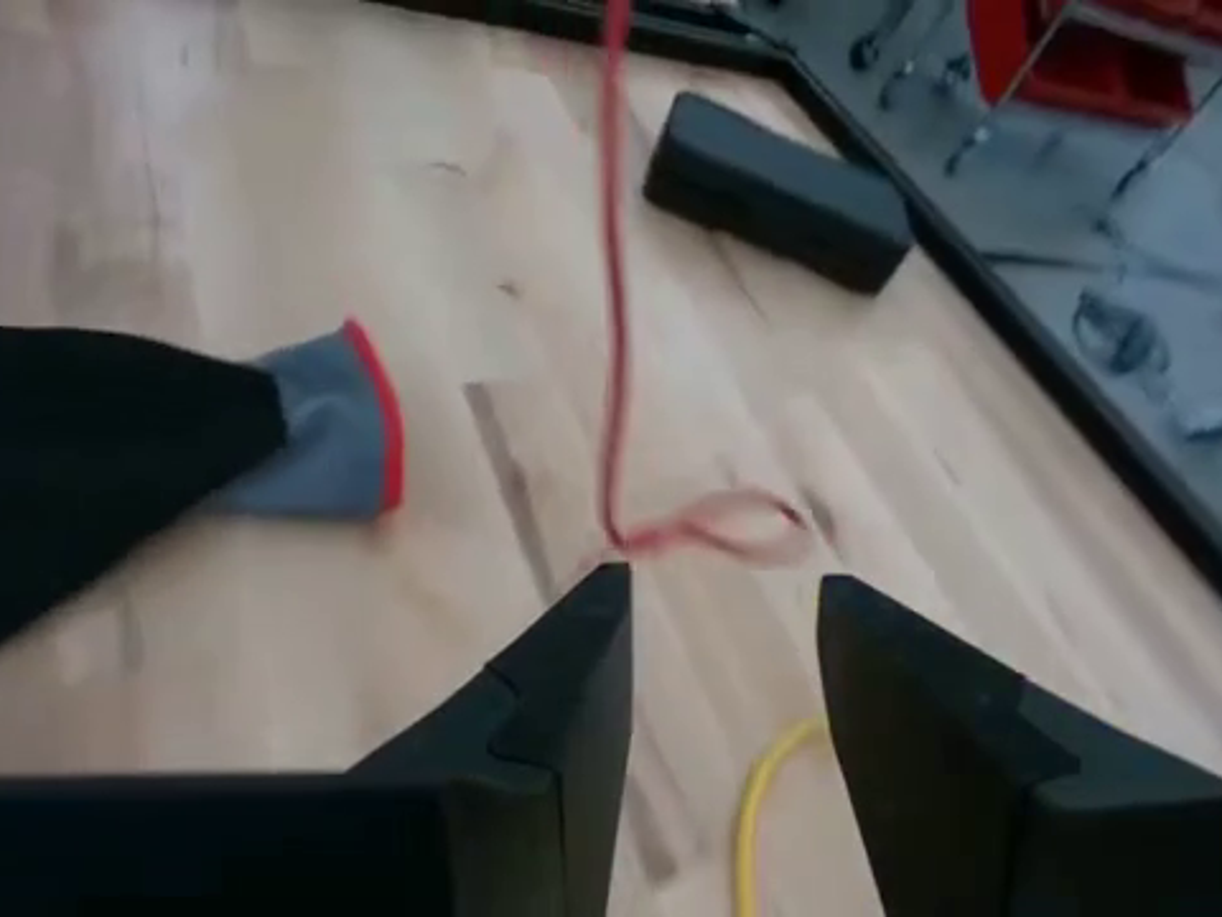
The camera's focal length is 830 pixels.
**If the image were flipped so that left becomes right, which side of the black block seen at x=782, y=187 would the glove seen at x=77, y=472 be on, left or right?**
right

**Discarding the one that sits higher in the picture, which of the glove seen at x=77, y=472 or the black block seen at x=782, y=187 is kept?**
the glove

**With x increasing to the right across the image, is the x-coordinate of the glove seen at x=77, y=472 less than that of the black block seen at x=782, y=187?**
yes

